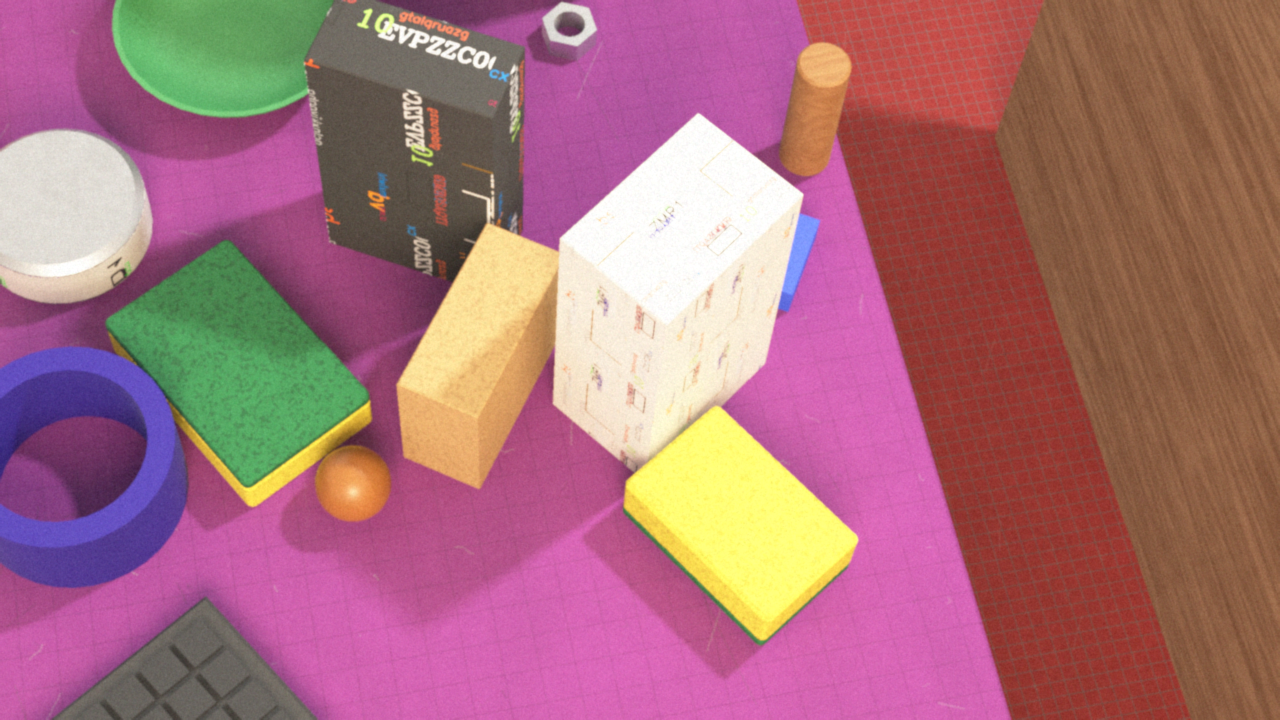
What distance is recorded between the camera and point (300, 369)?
1.02 meters

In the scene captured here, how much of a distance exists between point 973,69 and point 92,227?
107.6cm

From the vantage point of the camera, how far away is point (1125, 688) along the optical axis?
65.71 inches

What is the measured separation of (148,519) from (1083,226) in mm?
962

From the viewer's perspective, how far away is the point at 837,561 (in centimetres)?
98.6

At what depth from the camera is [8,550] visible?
0.96m

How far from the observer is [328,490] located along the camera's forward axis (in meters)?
0.99

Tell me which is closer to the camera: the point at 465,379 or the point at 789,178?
the point at 465,379

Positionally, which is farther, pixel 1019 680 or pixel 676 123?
pixel 1019 680

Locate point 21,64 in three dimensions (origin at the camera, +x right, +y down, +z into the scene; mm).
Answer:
(-323, -154, 1125)

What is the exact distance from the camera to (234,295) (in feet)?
3.40

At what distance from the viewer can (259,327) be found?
102.9 cm

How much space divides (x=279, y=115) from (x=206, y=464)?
0.660ft

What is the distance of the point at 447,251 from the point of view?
1.05 m

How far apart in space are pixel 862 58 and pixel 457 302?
3.354ft

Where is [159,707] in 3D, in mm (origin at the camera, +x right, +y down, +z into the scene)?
(-212, 153, 950)

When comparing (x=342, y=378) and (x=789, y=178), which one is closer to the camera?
(x=342, y=378)
